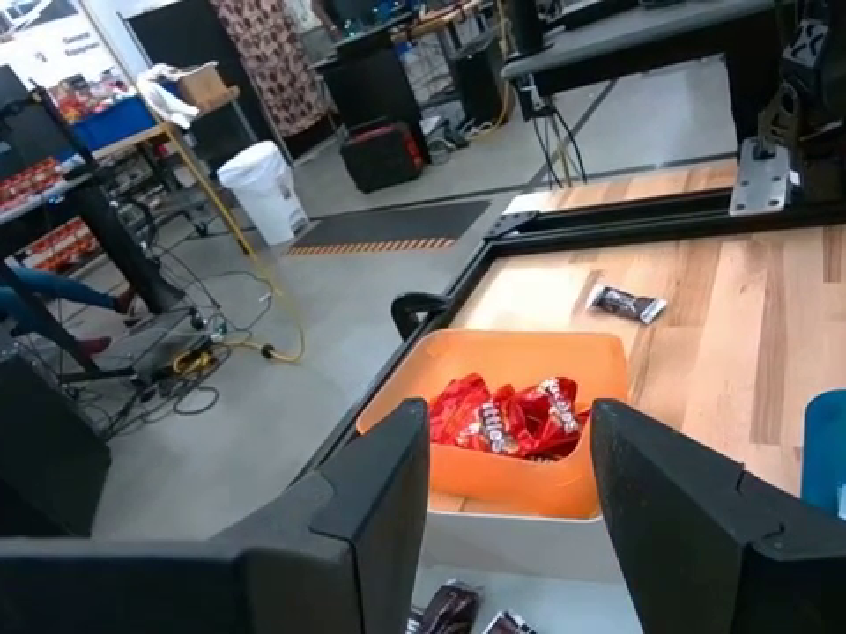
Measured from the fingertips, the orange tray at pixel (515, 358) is 14.5 in away.
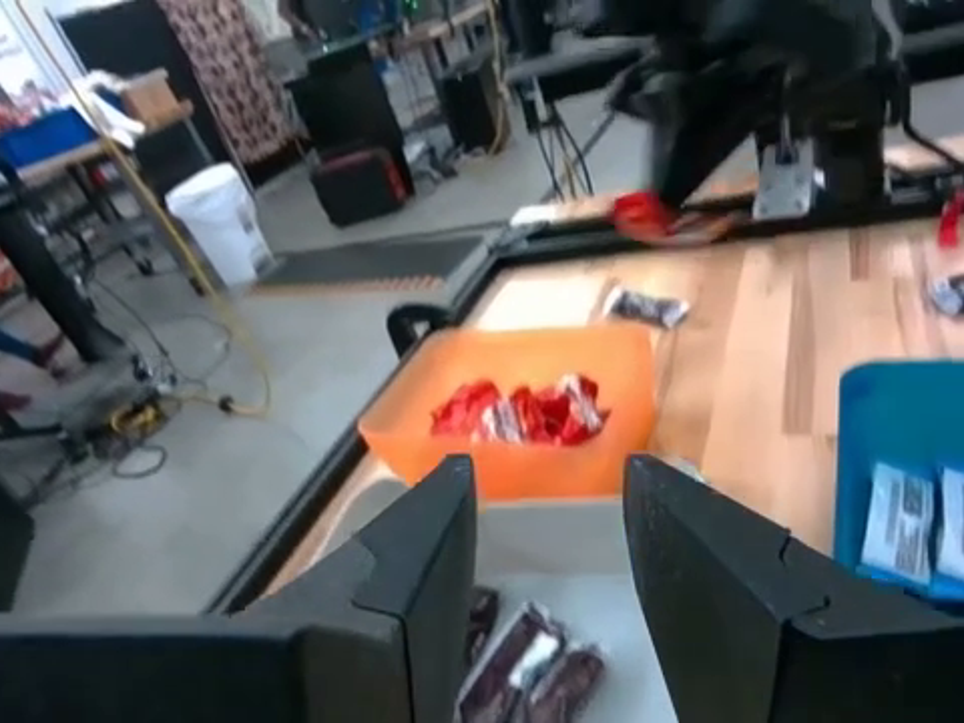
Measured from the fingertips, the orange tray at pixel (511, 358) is 15.8 in away.
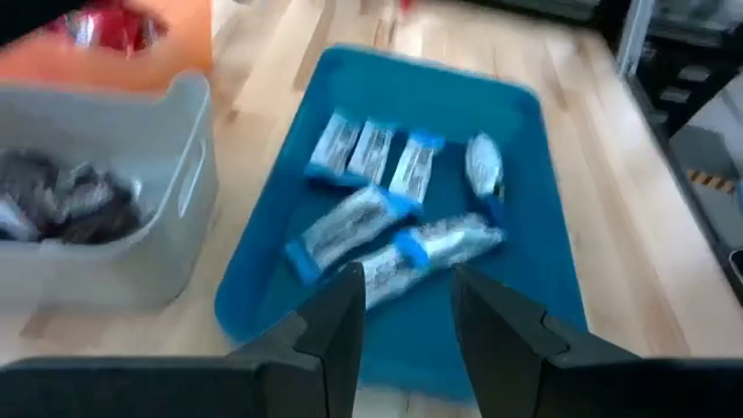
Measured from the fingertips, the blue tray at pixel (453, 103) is 10.4 in away.
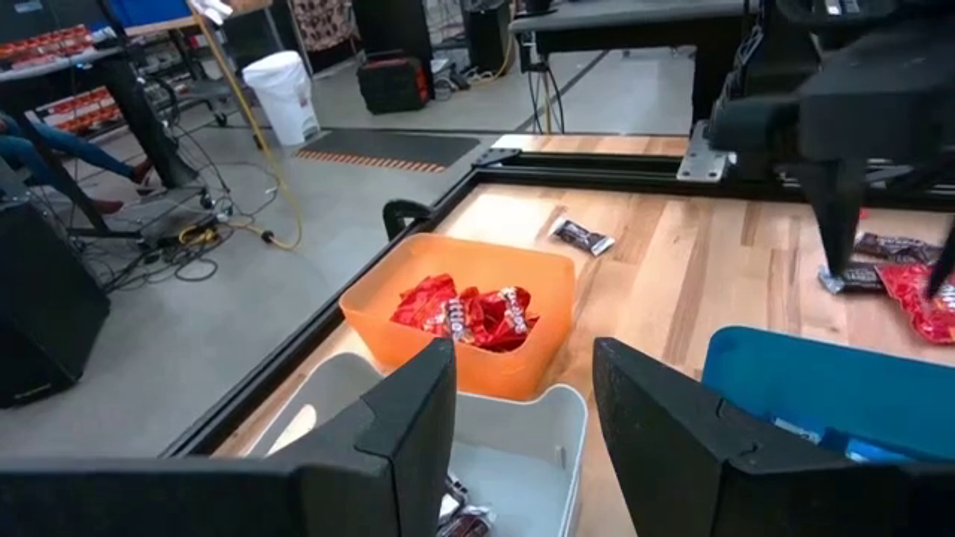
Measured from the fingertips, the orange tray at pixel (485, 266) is 14.4 in away.
